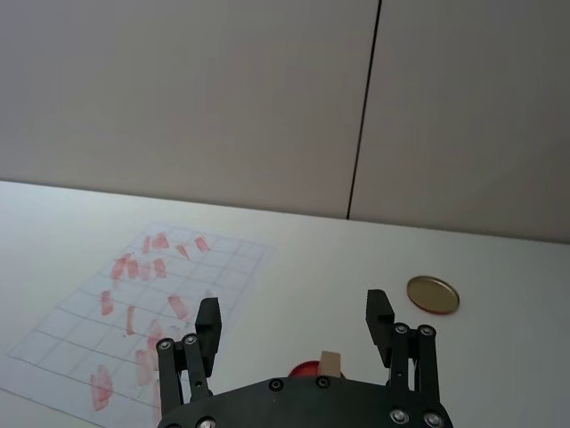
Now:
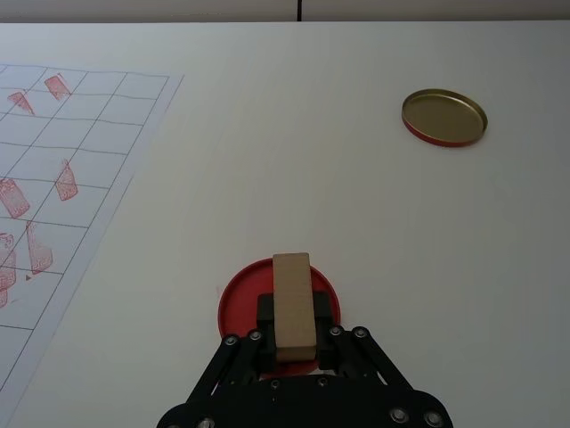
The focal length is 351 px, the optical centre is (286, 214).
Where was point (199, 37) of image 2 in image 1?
[286, 224]
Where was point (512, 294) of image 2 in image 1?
[467, 412]
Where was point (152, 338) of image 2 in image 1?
hidden
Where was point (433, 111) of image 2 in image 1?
[426, 290]
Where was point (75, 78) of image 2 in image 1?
[212, 240]
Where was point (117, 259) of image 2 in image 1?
[233, 352]
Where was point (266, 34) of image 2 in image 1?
[326, 227]
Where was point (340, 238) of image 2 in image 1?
[363, 360]
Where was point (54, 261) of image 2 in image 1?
hidden
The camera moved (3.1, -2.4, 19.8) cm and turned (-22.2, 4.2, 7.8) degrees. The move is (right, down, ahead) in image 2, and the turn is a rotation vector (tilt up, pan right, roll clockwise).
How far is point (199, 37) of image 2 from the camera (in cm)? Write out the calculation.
In image 1: (286, 224)
Lens distortion: small
With the camera's turn undone = (286, 224) rotated by (22.2, -4.2, -7.8) degrees = (251, 84)
Shift in x = 251 - 199 = 52 px
Pixels from centre = 251 - 286 = -35 px
Depth = (focal length × move right - pixels from centre × move ahead) / shift = (351 × 3.1 - (-35) × 19.8) / 52 = (1088.1 - (-693)) / 52 = 1781.1 / 52 = 34.3 cm
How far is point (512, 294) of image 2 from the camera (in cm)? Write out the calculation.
In image 1: (467, 412)
Lens distortion: small
With the camera's turn undone = (467, 412) rotated by (22.2, -4.2, -7.8) degrees = (431, 235)
Shift in x = 431 - 512 = -81 px
Pixels from centre = 431 - 286 = 145 px
Depth = (focal length × move right - pixels from centre × move ahead) / shift = (351 × 3.1 - 145 × 19.8) / (-81) = (1088.1 - 2871) / (-81) = -1782.9 / (-81) = 22.0 cm
